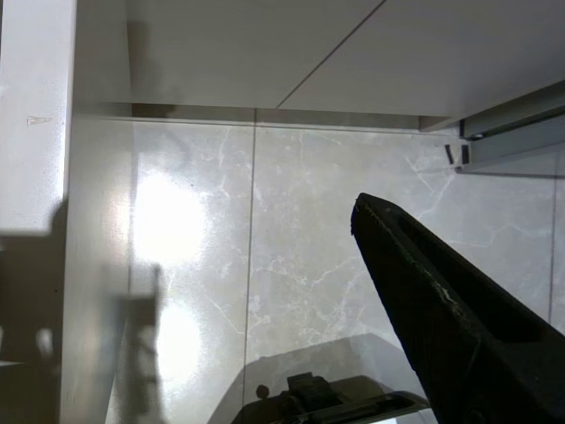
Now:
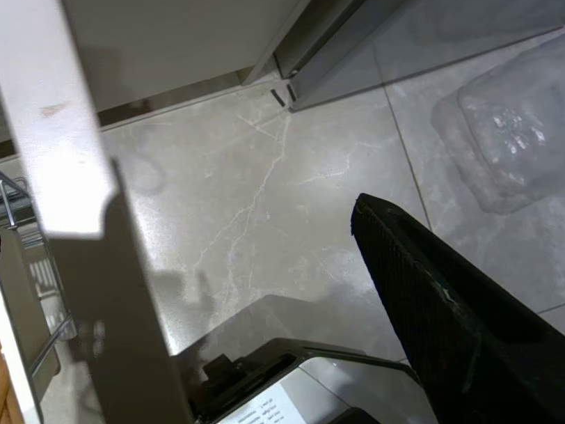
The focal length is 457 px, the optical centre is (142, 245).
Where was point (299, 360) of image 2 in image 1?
[418, 406]
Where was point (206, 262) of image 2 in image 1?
[325, 283]
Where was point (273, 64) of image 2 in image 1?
[457, 122]
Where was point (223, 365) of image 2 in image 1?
[319, 383]
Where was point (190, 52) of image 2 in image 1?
[420, 87]
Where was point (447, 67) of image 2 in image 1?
out of view
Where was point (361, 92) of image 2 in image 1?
[530, 177]
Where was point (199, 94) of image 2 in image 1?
[378, 125]
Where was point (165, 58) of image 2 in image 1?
[397, 85]
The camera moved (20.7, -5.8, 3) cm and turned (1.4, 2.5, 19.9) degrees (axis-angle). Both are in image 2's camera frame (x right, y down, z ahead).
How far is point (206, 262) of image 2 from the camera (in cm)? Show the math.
Same point in image 1: (325, 283)
Lens distortion: small
With the camera's turn undone = (325, 283) rotated by (-1.4, -2.5, -19.9) degrees = (307, 233)
Shift in x = 307 − 206 = 101 px
Pixels from centre = 307 − 142 = 165 px
Depth = (focal length × move right − pixels from centre × move ahead) ÷ shift = (457 × 20.7 − 165 × 3) ÷ 101 = (9459.9 − 495) ÷ 101 = 8964.9 ÷ 101 = 88.8 cm
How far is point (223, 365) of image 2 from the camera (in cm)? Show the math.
Same point in image 1: (319, 383)
Lens distortion: small
With the camera's turn undone = (319, 383) rotated by (-1.4, -2.5, -19.9) degrees = (335, 328)
Shift in x = 335 − 223 = 112 px
Pixels from centre = 335 − 142 = 193 px
Depth = (focal length × move right − pixels from centre × move ahead) ÷ shift = (457 × 20.7 − 193 × 3) ÷ 112 = (9459.9 − 579) ÷ 112 = 8880.9 ÷ 112 = 79.3 cm
